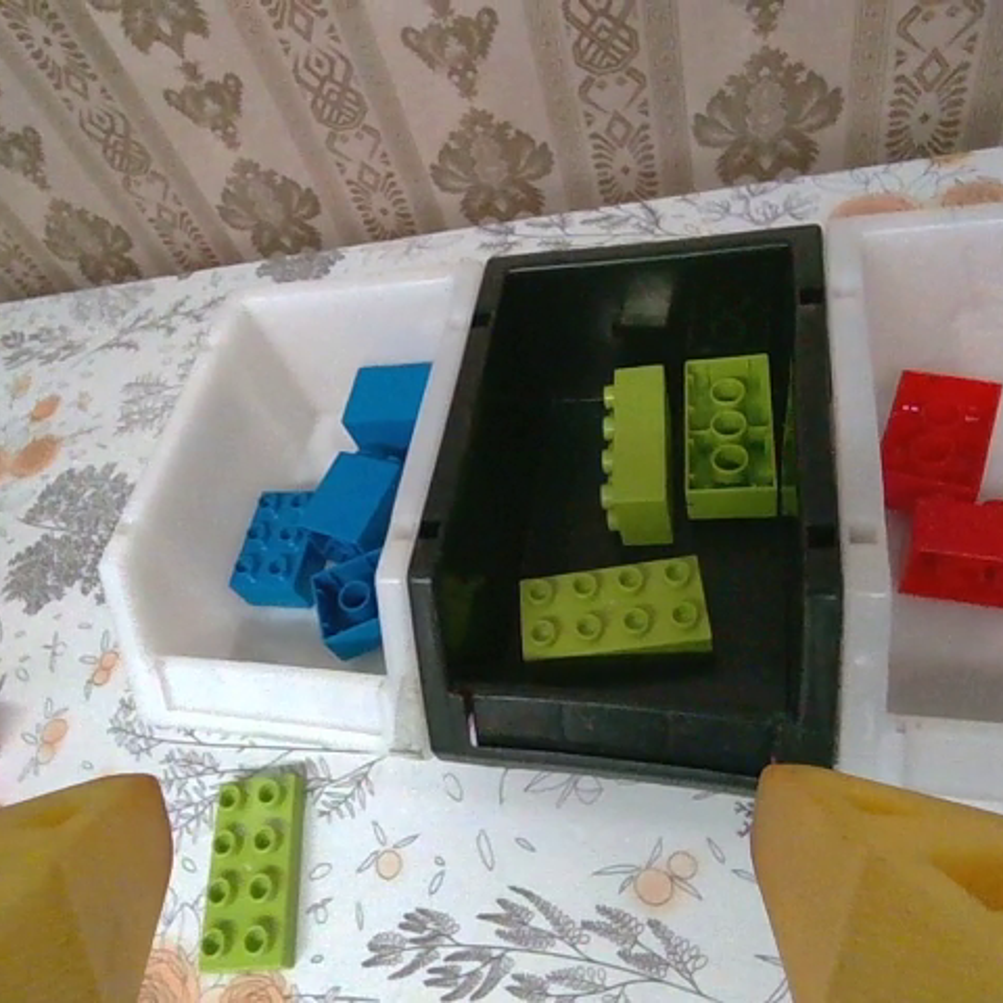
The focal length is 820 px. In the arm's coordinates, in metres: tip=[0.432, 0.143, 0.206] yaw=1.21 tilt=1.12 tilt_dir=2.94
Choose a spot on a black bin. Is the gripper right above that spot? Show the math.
Black bin: pixel (613, 728)
Going straight down, the gripper lands at: (661, 993)
Gap right in the picture: about 0.001 m
Gap up in the picture: about 0.065 m
Picture right, in the arm's axes = (cos(yaw), sin(yaw)) = (cos(1.21), sin(1.21)) = (0.353, 0.936)
Picture up, in the arm's axes = (-sin(yaw), cos(yaw)) = (-0.936, 0.353)
Move = gap right * picture right + gap up * picture up = 0.001 * (0.353, 0.936) + 0.065 * (-0.936, 0.353) = (-0.060, 0.024) m
Goal = tip + move = (0.432, 0.143) + (-0.060, 0.024) = (0.372, 0.167) m
Length of the move = sqrt((-0.060)^2 + 0.024^2) = 0.065 m
Lined up (within 0.02 m)? 0.065 >= 0.02, so no
